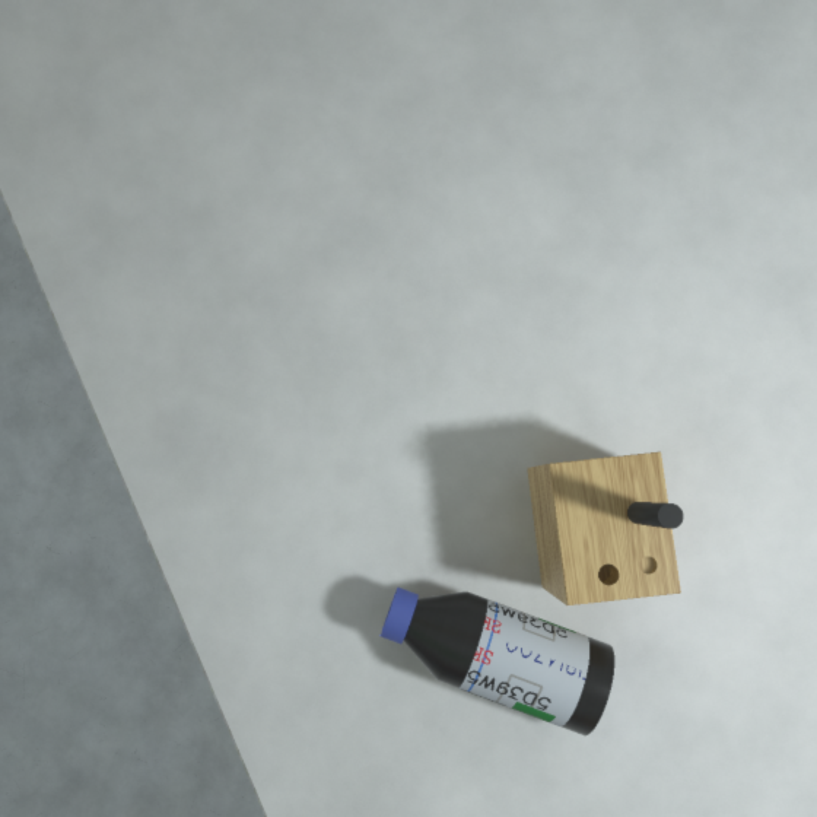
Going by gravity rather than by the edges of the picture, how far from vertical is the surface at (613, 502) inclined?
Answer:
90°.
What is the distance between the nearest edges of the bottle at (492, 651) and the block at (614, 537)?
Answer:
1.6 cm.
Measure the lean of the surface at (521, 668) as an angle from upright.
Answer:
90°.
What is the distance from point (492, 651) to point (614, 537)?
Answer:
9.3 cm.
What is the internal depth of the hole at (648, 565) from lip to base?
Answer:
0.4 cm.
